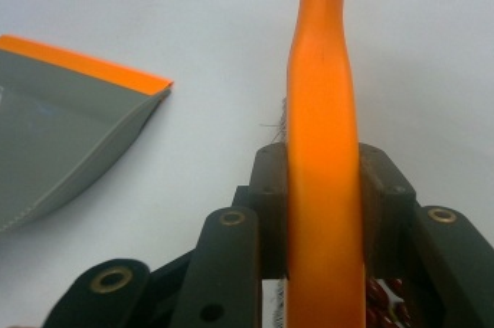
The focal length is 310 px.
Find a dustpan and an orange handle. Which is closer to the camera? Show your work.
Dustpan: at (74, 102), depth ≈ 21.0 cm
Orange handle: at (326, 284), depth ≈ 8.2 cm
Depths: 8.2 < 21.0
Closer: orange handle
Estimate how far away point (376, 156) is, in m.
0.10
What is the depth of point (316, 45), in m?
0.09
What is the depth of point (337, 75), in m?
0.09
